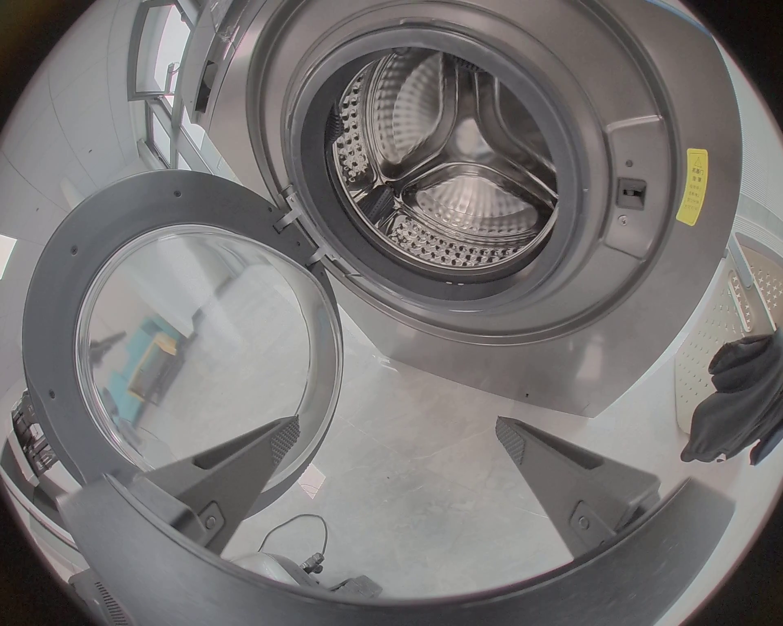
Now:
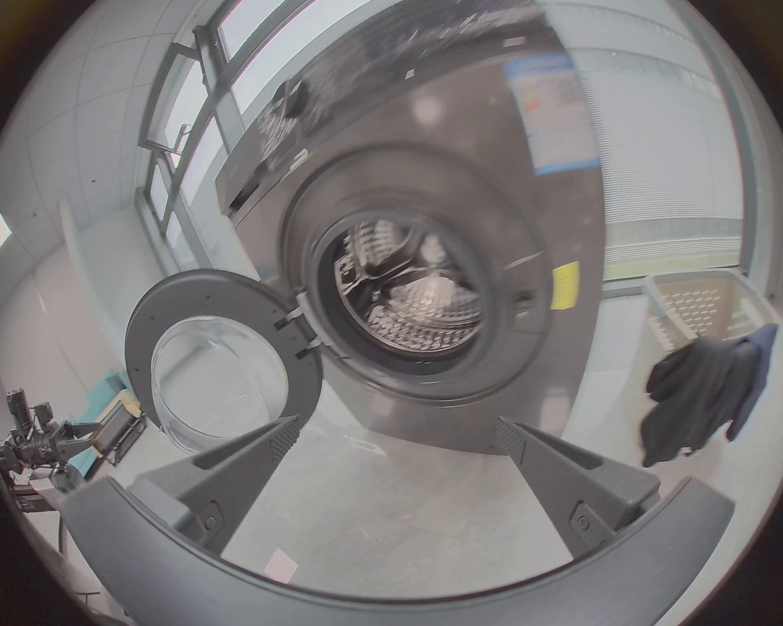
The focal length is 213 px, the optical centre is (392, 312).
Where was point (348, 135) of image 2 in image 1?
out of view
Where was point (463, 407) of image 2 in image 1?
[502, 346]
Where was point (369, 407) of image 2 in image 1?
[388, 335]
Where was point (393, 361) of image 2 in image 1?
[416, 281]
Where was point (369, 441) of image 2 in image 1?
[390, 370]
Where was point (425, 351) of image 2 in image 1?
[459, 269]
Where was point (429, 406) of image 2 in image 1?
[459, 340]
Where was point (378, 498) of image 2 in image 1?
[394, 433]
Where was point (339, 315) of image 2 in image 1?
[343, 220]
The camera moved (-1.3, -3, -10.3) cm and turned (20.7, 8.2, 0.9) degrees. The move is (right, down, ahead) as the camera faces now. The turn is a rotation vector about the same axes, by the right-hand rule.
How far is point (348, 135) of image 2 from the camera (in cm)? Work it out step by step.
Match in image 1: out of view, so can't triangulate
Estimated depth ≈ 19.6 cm
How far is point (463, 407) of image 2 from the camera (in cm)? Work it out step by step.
Match in image 1: (502, 346)
Lens distortion: too large to triangulate
Estimated depth ≈ 38.4 cm
